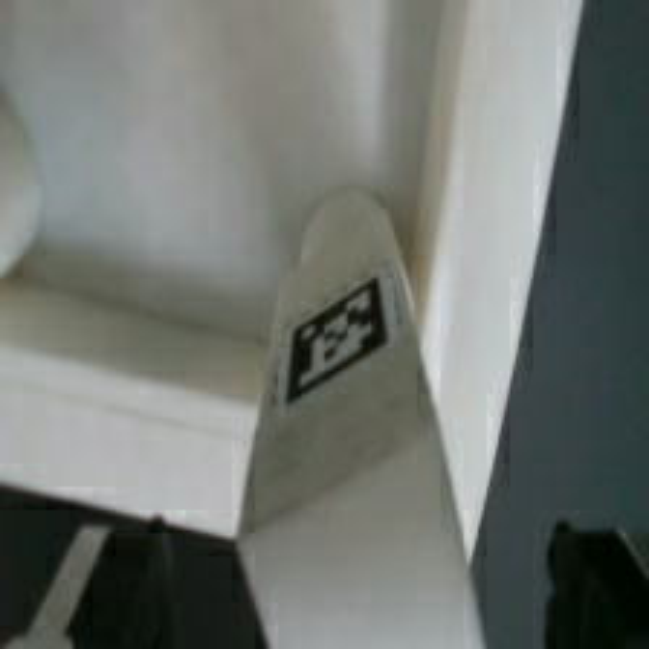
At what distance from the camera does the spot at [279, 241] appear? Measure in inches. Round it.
6
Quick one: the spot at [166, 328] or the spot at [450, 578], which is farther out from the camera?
spot at [166, 328]
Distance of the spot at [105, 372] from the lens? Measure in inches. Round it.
5
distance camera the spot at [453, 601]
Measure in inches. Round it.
3
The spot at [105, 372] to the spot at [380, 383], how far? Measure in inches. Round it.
4
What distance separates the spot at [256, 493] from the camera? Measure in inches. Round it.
3
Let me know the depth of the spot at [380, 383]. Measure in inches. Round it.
3
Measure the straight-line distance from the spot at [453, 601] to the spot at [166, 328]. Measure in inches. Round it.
4
